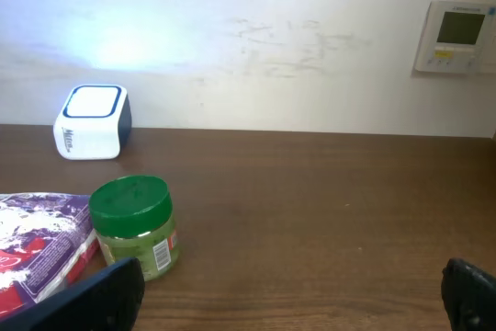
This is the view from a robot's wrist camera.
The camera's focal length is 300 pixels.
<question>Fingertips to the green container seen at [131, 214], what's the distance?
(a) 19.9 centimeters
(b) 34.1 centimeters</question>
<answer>a</answer>
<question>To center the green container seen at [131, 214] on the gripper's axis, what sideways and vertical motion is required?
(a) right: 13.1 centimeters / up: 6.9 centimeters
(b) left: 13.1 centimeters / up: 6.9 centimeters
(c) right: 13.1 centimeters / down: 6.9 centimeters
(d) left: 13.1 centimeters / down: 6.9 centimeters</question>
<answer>d</answer>
